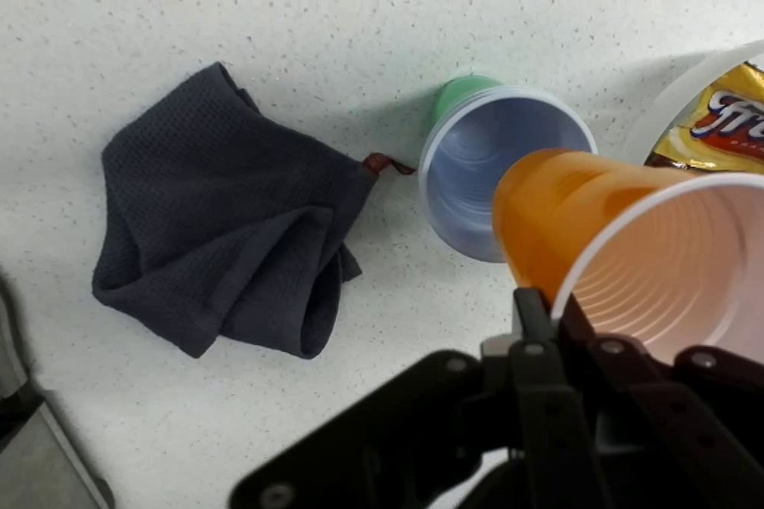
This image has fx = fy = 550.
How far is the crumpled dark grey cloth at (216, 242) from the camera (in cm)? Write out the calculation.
True span ≈ 17.7 cm
Edge pixels: (164, 338), (281, 125)
Apparent span = √((281 − 164)² + (338 − 125)²) = 243 px
Depth = focal length × true span / apparent span = 550 × 17.7 / 243 = 40.1 cm
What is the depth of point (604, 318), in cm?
23.1
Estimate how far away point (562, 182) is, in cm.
19.8
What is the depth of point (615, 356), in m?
0.124
